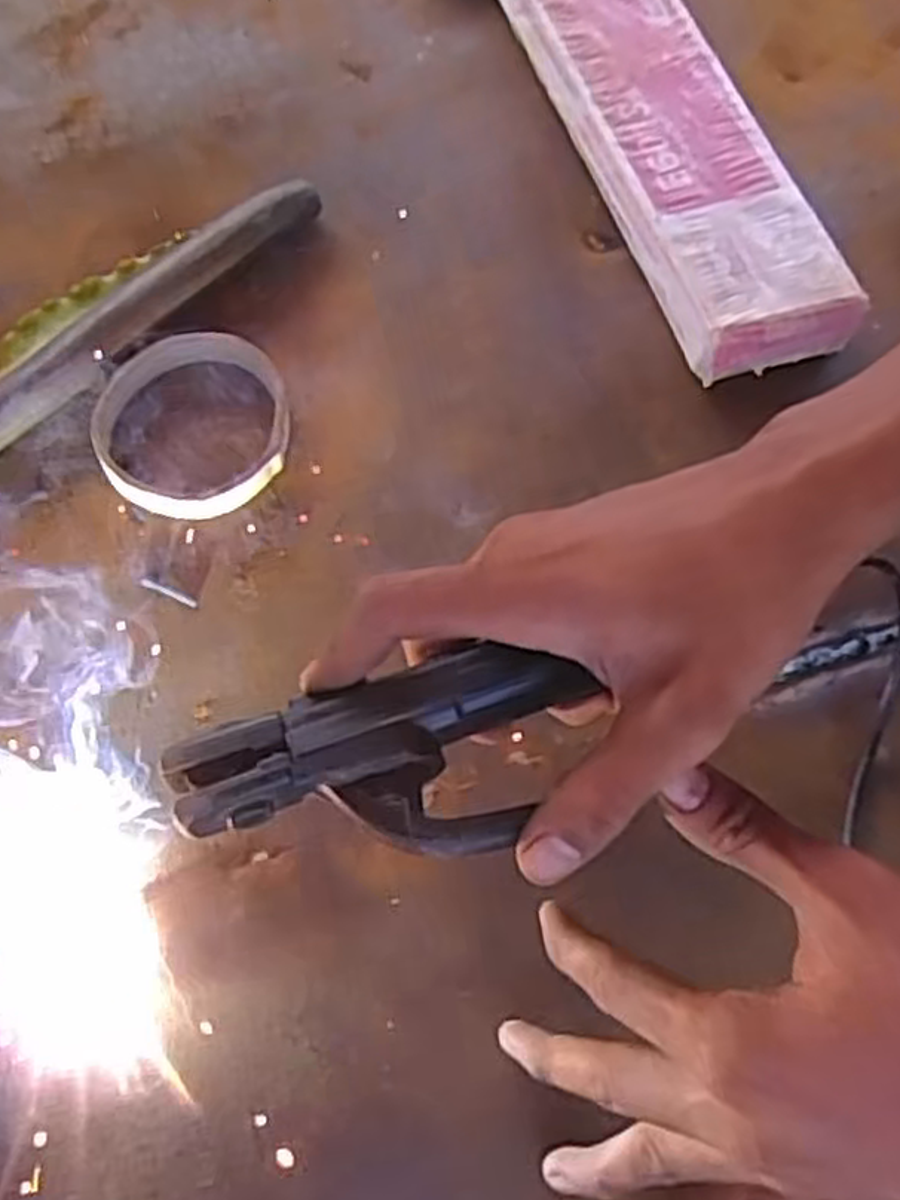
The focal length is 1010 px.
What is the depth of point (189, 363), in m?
0.45
